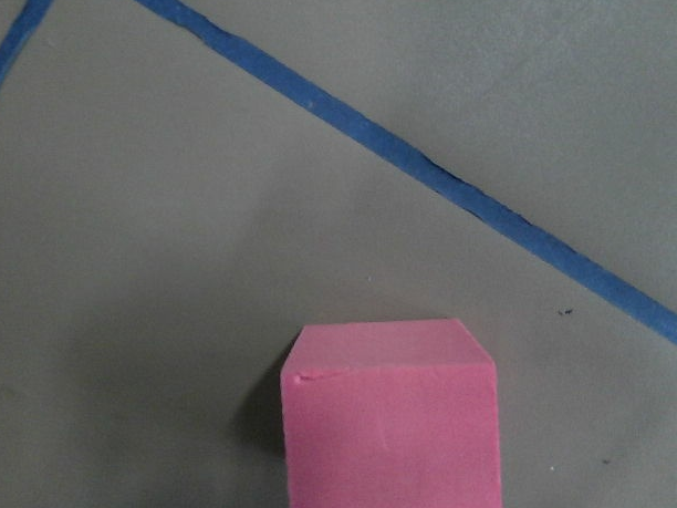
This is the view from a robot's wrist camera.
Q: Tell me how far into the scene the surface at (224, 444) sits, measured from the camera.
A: The camera sees the surface at (224, 444) at a depth of 21.4 cm.
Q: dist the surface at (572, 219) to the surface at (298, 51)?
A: The distance from the surface at (572, 219) to the surface at (298, 51) is 12.5 cm.
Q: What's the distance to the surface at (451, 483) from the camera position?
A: The surface at (451, 483) is at a depth of 14.8 cm.
